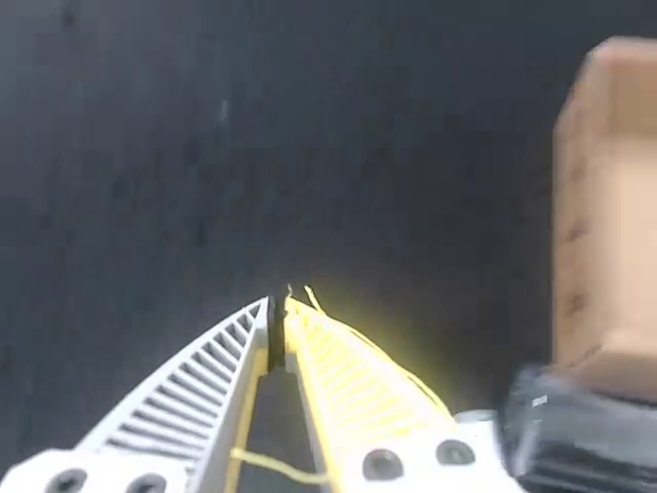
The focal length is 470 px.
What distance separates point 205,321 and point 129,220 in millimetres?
96

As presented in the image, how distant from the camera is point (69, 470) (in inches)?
2.79

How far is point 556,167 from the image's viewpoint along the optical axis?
0.910ft

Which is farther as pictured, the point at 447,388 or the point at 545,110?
the point at 545,110

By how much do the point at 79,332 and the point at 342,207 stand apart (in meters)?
0.17

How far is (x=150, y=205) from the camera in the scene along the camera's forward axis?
308mm

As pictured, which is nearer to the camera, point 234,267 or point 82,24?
point 234,267

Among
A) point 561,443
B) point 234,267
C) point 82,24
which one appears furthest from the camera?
point 82,24

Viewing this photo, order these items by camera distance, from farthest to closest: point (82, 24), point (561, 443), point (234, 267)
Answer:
point (82, 24) > point (234, 267) > point (561, 443)

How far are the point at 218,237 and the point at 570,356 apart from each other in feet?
0.65

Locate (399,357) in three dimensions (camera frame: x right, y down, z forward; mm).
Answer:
(41, 58, 232)

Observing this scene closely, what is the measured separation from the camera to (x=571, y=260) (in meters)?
0.23

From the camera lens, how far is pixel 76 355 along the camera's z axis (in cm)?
25.4

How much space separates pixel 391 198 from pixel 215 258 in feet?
0.37

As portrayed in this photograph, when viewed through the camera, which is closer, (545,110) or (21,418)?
(21,418)

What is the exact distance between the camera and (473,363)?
0.745 ft

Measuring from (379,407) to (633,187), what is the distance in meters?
0.25

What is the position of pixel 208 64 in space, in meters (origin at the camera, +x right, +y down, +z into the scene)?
(-0.088, -0.144, 0.381)

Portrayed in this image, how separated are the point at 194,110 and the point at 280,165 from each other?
0.09 meters

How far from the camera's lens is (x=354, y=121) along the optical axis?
32.5 centimetres

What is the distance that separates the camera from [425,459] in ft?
0.24

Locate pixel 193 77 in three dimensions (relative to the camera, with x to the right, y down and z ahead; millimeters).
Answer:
(-98, -130, 374)

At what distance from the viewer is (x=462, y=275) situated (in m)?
0.25
